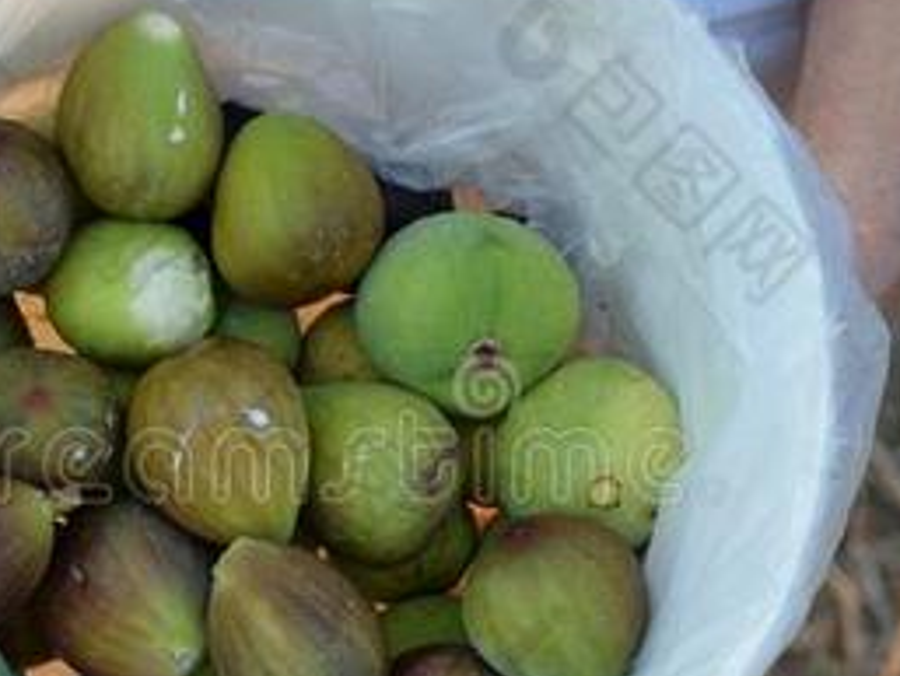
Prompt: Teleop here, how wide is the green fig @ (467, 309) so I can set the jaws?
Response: 6.0 centimetres

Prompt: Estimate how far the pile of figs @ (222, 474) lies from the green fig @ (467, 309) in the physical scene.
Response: 8.2 centimetres

